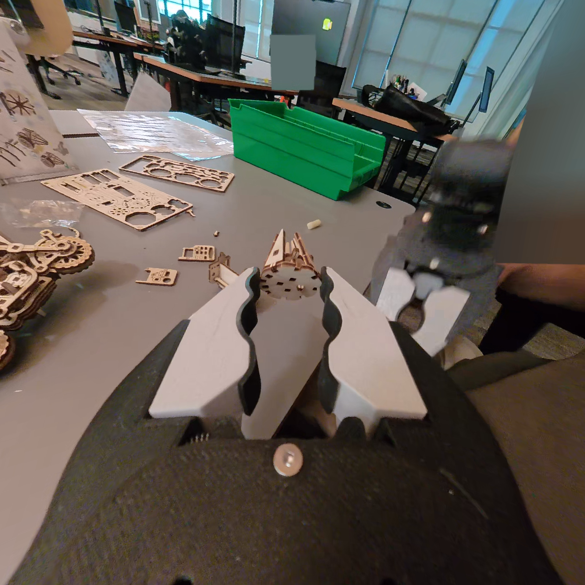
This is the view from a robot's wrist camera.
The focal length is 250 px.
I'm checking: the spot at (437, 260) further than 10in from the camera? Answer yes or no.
No

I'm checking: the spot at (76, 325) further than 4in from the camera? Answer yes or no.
Yes

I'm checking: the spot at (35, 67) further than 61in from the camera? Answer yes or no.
Yes

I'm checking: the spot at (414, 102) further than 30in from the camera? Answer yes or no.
Yes

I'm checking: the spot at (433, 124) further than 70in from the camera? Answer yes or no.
No

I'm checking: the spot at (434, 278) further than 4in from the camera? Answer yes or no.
Yes

